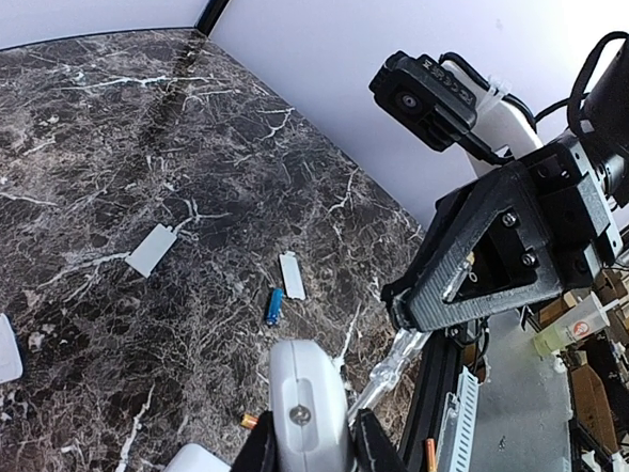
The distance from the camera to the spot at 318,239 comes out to 0.487m.
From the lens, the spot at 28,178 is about 0.273m away.
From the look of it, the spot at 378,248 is 0.562m from the camera.
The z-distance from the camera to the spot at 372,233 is 0.579m.
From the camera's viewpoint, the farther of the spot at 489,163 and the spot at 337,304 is the spot at 337,304.
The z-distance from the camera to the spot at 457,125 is 0.161m.
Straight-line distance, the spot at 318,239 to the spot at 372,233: 0.126m.
